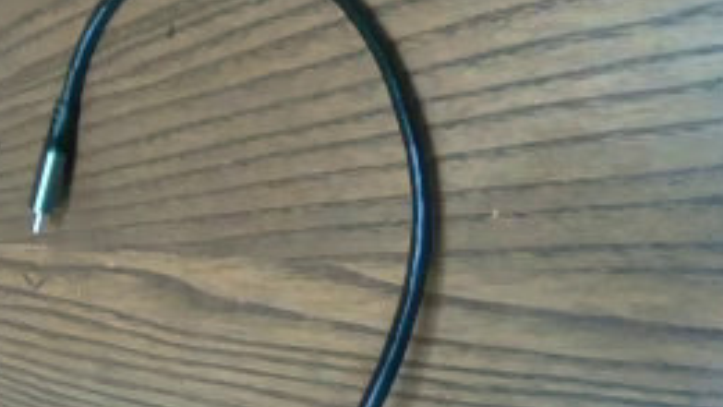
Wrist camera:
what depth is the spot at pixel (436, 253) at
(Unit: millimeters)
218 mm
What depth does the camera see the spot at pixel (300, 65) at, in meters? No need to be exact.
0.23 m
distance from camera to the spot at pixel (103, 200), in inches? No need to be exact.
11 in
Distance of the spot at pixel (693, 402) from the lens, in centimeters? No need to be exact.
19 cm
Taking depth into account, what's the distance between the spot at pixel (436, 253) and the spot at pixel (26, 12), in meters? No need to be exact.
0.17 m
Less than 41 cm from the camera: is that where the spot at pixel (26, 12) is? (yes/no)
Yes
